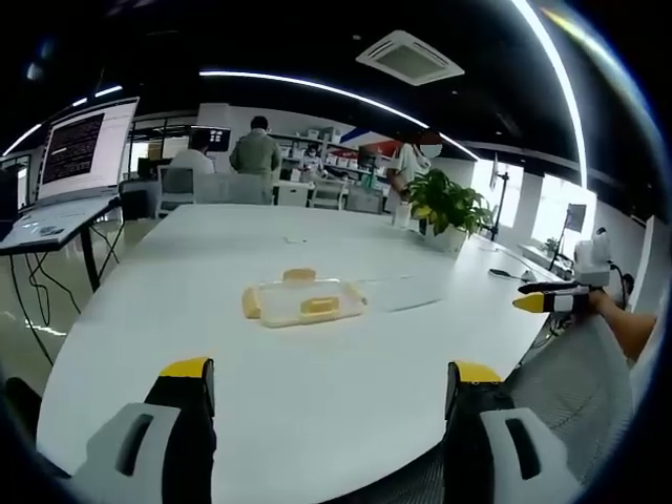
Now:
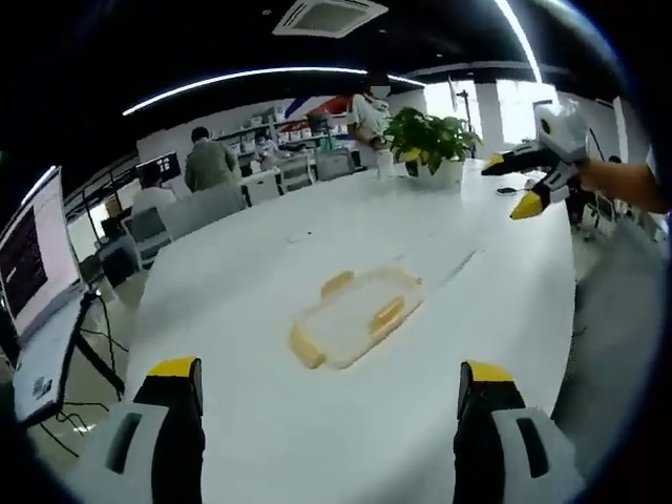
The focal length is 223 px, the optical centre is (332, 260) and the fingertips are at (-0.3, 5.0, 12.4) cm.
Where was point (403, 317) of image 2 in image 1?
[337, 317]
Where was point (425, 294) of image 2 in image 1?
[366, 311]
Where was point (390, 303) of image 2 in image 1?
[326, 298]
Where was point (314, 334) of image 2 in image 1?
[260, 295]
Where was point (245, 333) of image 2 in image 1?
[215, 281]
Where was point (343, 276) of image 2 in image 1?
[306, 272]
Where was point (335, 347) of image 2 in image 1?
[272, 312]
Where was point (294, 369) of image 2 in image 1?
[235, 315]
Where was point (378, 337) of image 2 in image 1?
[308, 319]
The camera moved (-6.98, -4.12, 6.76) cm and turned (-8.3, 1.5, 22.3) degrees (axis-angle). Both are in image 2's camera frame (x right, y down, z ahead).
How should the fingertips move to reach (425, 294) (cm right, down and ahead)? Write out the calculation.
Same point in image 1: (366, 311)
Lens distortion: too large to triangulate
Estimated depth ≈ 29.9 cm
Right of the camera ≈ 13.5 cm
Down from the camera ≈ 5.0 cm
Offset = (right, down, depth) - fingertips = (13.5, 5.0, 29.9) - (-0.3, 5.0, 12.4) = (13.8, 0.0, 17.5) cm
Between the fingers? no
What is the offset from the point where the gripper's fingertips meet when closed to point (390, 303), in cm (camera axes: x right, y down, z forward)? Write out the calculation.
Same point in image 1: (326, 298)
Lens distortion: small
With the camera's turn undone = (326, 298) rotated by (8.3, -1.5, -22.3) degrees = (329, 267)
Shift in x = 329 - 390 = -61 px
Pixels from centre = 329 - 332 = -3 px
Depth = (focal length · move right - pixels from centre · move ahead) / shift = (223 · (-6.98) - (-3) · 6.76) / (-61) = (-1556.54 - (-20.28)) / (-61) = -1536.26 / (-61) = 25.2 cm
Right of the camera ≈ 6.8 cm
Down from the camera ≈ 5.2 cm
Offset = (right, down, depth) - fingertips = (6.8, 5.2, 25.2) - (-0.3, 5.0, 12.4) = (7.1, 0.2, 12.8) cm
Between the fingers? no
